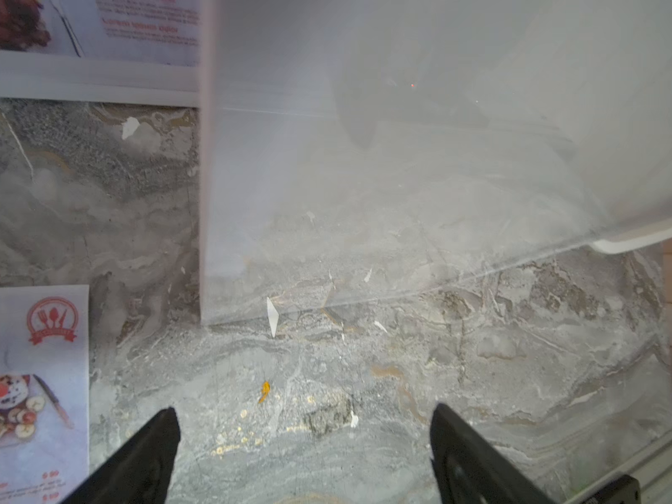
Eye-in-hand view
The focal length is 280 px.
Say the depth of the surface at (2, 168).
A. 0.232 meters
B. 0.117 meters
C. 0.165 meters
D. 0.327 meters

B. 0.117 meters

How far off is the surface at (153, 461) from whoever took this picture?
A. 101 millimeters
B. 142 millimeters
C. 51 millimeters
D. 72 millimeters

D. 72 millimeters

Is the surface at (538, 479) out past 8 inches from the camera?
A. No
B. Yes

B. Yes

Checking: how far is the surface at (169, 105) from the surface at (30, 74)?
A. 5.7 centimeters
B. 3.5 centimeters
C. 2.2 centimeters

A. 5.7 centimeters

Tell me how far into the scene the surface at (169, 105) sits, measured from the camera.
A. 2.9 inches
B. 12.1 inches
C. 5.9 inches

C. 5.9 inches

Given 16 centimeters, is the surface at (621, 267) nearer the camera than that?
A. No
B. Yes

A. No

